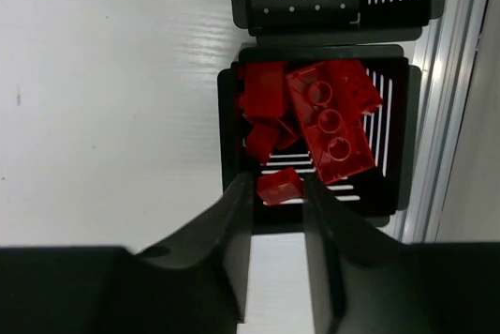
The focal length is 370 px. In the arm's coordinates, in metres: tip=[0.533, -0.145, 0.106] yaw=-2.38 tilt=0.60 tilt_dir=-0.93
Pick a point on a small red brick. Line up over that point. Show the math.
Small red brick: pixel (279, 184)
Going straight down, the gripper lands at: (277, 179)
Gap right in the picture ≈ -0.001 m
Gap up in the picture ≈ 0.001 m
Picture right, in the arm's axes = (cos(yaw), sin(yaw)) = (cos(-2.38), sin(-2.38)) = (-0.724, -0.690)
Picture up, in the arm's axes = (-sin(yaw), cos(yaw)) = (0.690, -0.724)
Move = gap right × picture right + gap up × picture up = -0.001 × (-0.724, -0.690) + 0.001 × (0.690, -0.724) = (0.001, 0.000) m
Goal = tip + move = (0.533, -0.145) + (0.001, 0.000) = (0.534, -0.145) m
Distance to move = √(0.001² + 0.000²) = 0.001 m
Already lined up (within 0.02 m)? 0.001 < 0.02, so yes
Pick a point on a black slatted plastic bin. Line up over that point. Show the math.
Black slatted plastic bin: pixel (404, 130)
Going straight down, the gripper lands at: (277, 179)
Gap right in the picture ≈ 0.058 m
Gap up in the picture ≈ 0.014 m
Picture right, in the arm's axes = (cos(yaw), sin(yaw)) = (cos(-2.38), sin(-2.38)) = (-0.724, -0.690)
Picture up, in the arm's axes = (-sin(yaw), cos(yaw)) = (0.690, -0.724)
Move = gap right × picture right + gap up × picture up = 0.058 × (-0.724, -0.690) + 0.014 × (0.690, -0.724) = (-0.032, -0.050) m
Goal = tip + move = (0.533, -0.145) + (-0.032, -0.050) = (0.501, -0.195) m
Distance to move = √((-0.032)² + (-0.050)²) = 0.059 m
Already lined up (within 0.02 m)? 0.059 ≥ 0.02, so no
